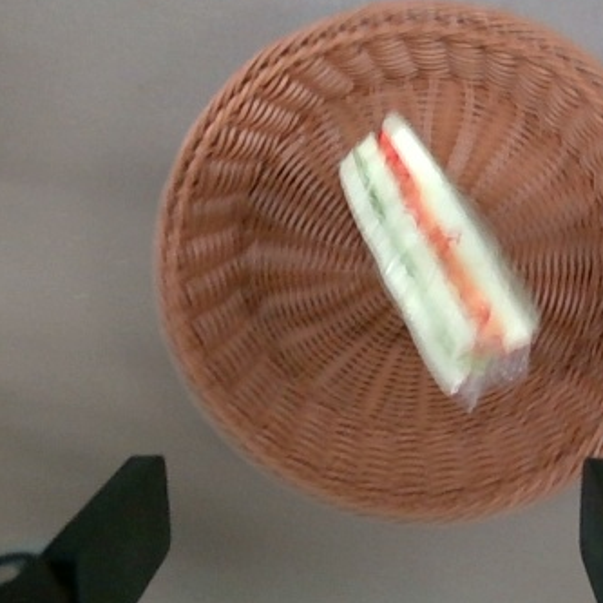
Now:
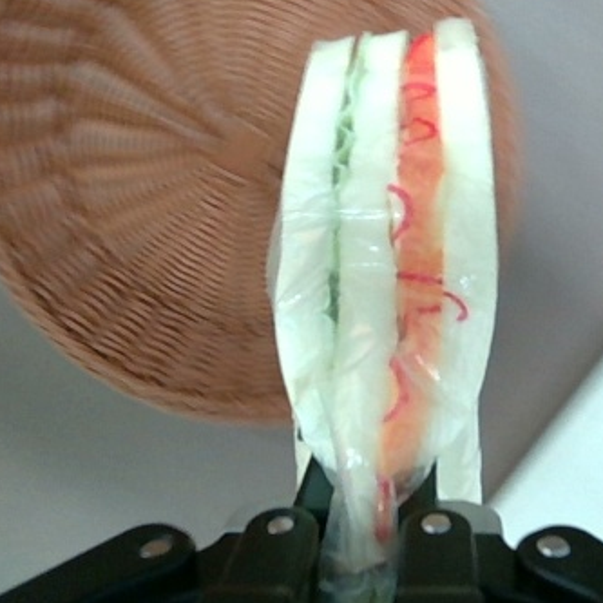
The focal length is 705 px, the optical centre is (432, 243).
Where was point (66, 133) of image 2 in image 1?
[259, 312]
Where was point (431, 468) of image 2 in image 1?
moved
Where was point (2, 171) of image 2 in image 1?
[223, 369]
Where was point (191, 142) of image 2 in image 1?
[365, 278]
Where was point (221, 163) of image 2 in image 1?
hidden
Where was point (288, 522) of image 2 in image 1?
on the gripper
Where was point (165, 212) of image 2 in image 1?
[365, 348]
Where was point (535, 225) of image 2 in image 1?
out of view
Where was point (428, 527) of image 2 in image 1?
on the gripper
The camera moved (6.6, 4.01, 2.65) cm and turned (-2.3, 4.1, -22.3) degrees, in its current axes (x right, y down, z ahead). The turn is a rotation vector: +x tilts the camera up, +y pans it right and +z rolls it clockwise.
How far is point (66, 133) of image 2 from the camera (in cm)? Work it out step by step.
Same point in image 1: (259, 312)
Lens distortion: small
Corrected for the turn = (259, 312) rotated by (2.3, -4.1, 22.3) degrees = (198, 203)
Disparity in x = 198 - 66 = 132 px
Pixels from centre = 198 - 432 = -234 px
Depth = (focal length * move right - pixels from centre * move ahead) / disparity = (705 * 6.6 - (-234) * 2.65) / 132 = (4653 - (-620.1)) / 132 = 5273.1 / 132 = 39.9 cm
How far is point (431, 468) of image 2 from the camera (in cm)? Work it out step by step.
Same point in image 1: it moved, so can't triangulate
Depth ~ 13.6 cm
